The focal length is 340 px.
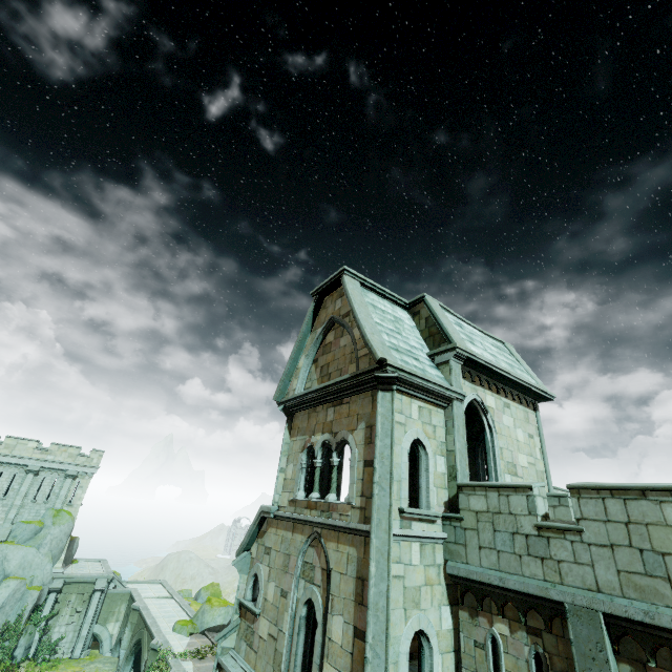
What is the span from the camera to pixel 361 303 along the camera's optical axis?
1187 centimetres

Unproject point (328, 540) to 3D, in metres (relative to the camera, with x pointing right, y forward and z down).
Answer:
(-0.22, 9.54, 5.80)

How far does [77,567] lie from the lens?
114ft

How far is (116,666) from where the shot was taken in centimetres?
2933

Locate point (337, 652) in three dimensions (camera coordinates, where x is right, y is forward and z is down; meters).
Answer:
(0.04, 7.93, 7.47)

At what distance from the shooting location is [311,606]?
374 inches

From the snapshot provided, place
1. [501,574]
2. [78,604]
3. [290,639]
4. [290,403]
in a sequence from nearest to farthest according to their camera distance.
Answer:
[501,574]
[290,639]
[290,403]
[78,604]

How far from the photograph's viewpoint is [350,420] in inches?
419

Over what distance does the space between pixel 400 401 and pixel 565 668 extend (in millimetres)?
6212

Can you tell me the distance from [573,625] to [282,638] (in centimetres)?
756

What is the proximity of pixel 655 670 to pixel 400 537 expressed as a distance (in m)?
4.67

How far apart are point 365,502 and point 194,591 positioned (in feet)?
299

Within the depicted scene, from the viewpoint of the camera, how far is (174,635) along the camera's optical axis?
24641mm

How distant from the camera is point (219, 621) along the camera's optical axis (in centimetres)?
2602

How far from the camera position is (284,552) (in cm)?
1105

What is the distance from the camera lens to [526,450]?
43.5 feet

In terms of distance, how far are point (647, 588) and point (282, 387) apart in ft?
37.9

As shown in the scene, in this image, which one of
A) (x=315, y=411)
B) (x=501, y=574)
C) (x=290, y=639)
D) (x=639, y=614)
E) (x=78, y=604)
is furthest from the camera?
(x=78, y=604)

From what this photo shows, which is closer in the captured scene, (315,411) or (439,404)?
(439,404)

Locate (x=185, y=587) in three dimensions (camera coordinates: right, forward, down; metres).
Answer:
(-34.22, 76.31, 57.12)

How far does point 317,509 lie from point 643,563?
24.9 feet

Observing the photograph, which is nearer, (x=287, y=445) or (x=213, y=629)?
(x=287, y=445)

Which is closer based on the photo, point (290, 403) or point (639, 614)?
point (639, 614)
